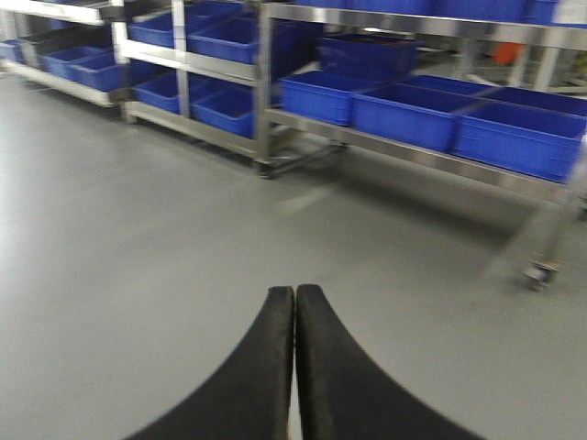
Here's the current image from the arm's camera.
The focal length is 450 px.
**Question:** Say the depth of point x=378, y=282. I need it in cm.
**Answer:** 158.5 centimeters

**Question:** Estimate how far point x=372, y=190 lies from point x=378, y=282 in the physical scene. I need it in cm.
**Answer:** 77.7 centimeters

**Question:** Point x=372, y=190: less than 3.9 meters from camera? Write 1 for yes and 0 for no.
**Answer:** 1

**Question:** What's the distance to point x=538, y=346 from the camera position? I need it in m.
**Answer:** 1.357 meters

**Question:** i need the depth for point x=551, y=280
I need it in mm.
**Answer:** 1643 millimeters

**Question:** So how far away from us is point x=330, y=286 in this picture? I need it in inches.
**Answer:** 61.4 inches

